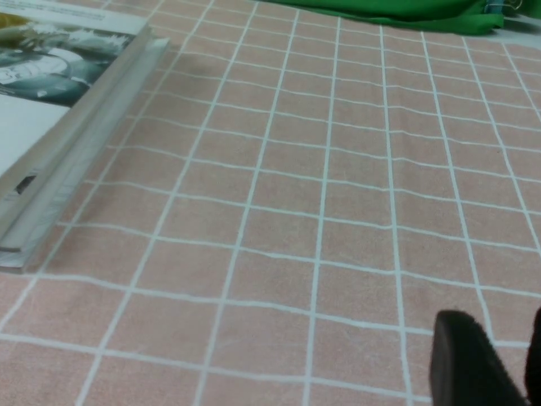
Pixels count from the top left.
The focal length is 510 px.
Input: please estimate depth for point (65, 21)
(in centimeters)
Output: 48.7 centimetres.
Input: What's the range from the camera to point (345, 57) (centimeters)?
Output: 58.7 centimetres.
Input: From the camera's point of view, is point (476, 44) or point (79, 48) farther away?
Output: Point (476, 44).
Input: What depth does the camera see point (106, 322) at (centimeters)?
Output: 28.6 centimetres.
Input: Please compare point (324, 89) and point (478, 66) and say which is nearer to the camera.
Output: Point (324, 89).
